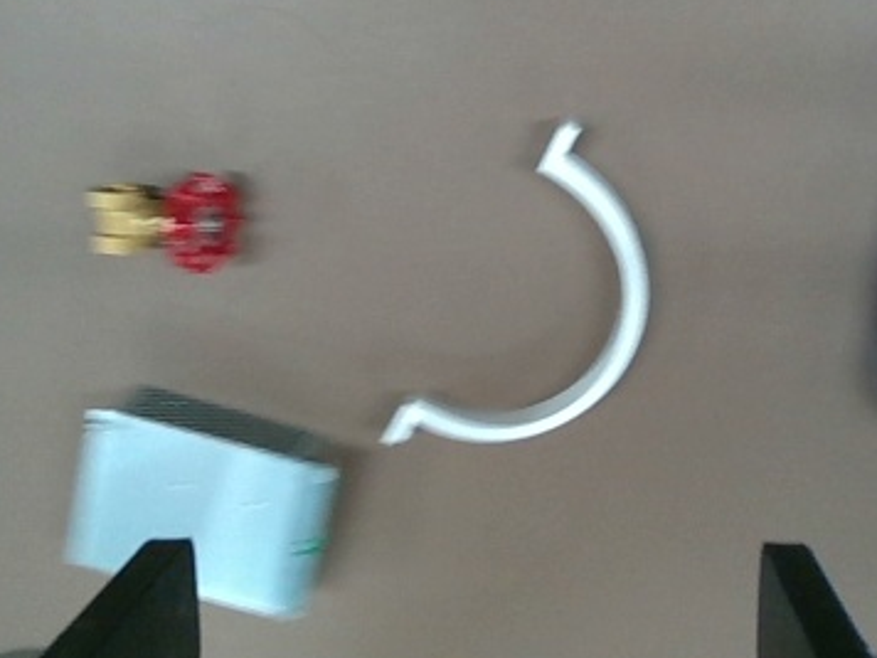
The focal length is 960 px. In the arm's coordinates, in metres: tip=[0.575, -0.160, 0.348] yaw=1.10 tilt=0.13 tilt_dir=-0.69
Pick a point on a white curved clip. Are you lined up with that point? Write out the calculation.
White curved clip: at (466, 425)
Where the gripper would land: (535, 208)
Offset right in the image ~ -0.039 m
Offset up in the image ~ -0.115 m
Image right, in the arm's axes = (cos(yaw), sin(yaw)) = (cos(1.10), sin(1.10)) = (0.454, 0.891)
Image up, in the arm's axes = (-sin(yaw), cos(yaw)) = (-0.891, 0.454)
Move = offset right * image right + offset up * image up = -0.039 * (0.454, 0.891) + (-0.115) * (-0.891, 0.454) = (0.085, -0.087) m
Goal = tip + move = (0.575, -0.160) + (0.085, -0.087) = (0.660, -0.247) m
Length of the move = sqrt(0.085**2 + (-0.087)**2) = 0.122 m
Lined up (within 0.02 m)? 0.122 >= 0.02, so no
